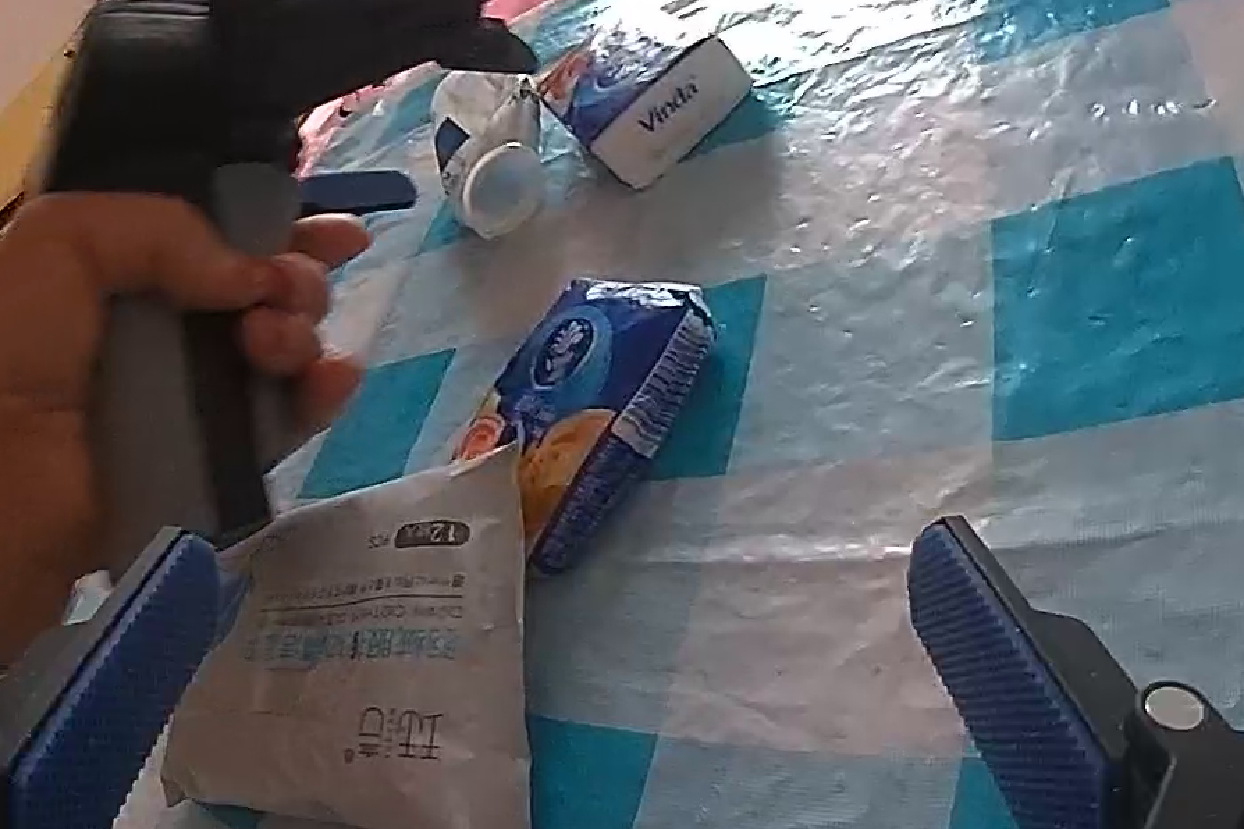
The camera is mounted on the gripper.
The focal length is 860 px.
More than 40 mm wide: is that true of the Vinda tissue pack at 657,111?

yes

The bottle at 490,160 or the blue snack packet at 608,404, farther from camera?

It's the bottle.

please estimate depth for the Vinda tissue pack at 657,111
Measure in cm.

Its depth is about 25.4 cm.

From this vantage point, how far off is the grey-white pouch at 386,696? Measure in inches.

I'd say 6.5 in.

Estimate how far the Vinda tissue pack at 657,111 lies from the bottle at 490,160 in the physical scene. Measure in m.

~0.063 m

